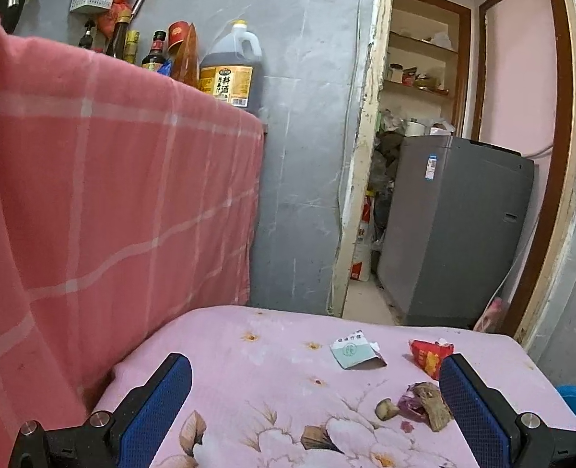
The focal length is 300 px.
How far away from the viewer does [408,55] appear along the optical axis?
1677 millimetres

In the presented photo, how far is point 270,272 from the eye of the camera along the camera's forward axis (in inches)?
29.20

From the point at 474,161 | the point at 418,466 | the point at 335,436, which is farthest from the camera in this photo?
the point at 474,161

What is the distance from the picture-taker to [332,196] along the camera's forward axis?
68.5cm

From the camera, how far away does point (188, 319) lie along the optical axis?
0.30 meters

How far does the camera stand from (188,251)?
33.0cm

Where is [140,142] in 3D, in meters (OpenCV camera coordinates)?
(-0.106, -0.068, 0.186)

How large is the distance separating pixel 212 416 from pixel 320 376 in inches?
4.19

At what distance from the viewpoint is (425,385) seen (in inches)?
8.16

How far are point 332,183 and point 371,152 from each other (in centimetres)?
12.0

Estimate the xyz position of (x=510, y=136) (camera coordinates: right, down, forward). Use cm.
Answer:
(114.8, -56.9, 117.4)

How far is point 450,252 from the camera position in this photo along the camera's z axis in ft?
3.45

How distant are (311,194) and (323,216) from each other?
0.200 feet

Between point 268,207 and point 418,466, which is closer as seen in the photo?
point 418,466

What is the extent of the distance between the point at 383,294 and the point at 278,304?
2.894 ft

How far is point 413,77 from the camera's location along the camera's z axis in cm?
168.4

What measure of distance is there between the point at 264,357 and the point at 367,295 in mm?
1337

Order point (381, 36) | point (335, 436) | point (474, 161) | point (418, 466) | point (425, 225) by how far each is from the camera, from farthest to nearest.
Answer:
1. point (425, 225)
2. point (474, 161)
3. point (381, 36)
4. point (335, 436)
5. point (418, 466)

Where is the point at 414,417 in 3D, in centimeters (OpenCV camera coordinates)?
(10.1, 14.7, 18.8)

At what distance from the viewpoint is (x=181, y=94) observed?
0.22 metres

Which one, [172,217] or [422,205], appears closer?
[172,217]

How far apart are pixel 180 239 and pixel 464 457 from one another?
0.33 m

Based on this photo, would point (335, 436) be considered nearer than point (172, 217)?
Yes
